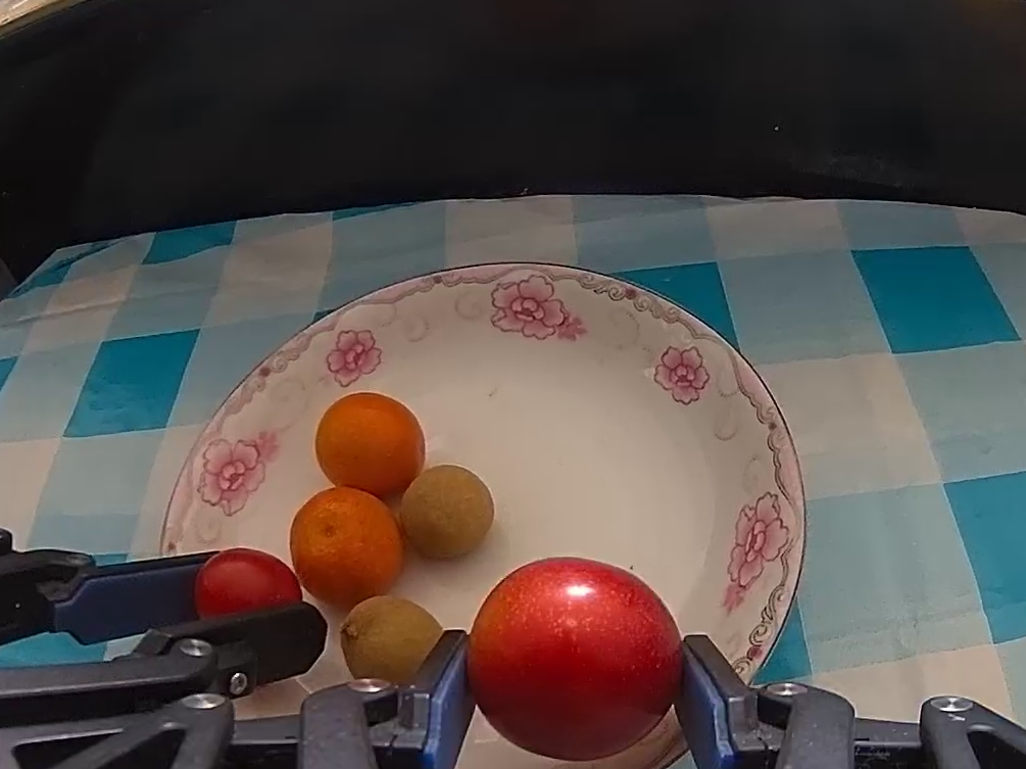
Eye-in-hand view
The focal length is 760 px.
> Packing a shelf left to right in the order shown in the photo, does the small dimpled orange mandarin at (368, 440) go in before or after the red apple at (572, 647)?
before
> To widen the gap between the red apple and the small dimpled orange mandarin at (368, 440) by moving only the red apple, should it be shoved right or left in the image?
right
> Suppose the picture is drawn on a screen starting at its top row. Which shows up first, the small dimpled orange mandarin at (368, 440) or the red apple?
the small dimpled orange mandarin
